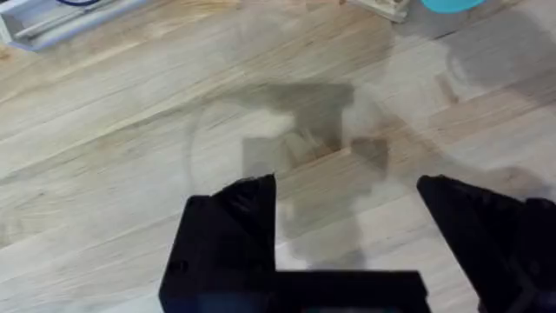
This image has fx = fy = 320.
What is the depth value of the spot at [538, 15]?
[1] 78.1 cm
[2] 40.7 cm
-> 2
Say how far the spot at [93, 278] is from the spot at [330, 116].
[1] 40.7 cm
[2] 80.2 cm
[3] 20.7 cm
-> 1
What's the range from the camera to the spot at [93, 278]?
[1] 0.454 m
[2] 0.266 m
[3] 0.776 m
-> 1
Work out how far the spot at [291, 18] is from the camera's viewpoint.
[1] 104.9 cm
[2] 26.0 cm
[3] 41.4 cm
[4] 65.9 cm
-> 3
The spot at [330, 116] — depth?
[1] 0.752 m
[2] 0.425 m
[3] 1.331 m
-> 2
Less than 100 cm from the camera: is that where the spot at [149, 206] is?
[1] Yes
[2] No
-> 1
